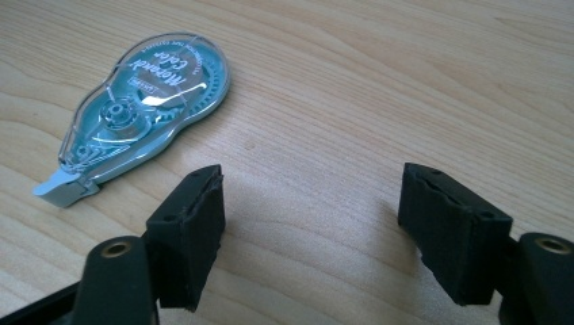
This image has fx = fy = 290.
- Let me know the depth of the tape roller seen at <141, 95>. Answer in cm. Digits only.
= 12.4
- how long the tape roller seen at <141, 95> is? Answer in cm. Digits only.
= 8.6
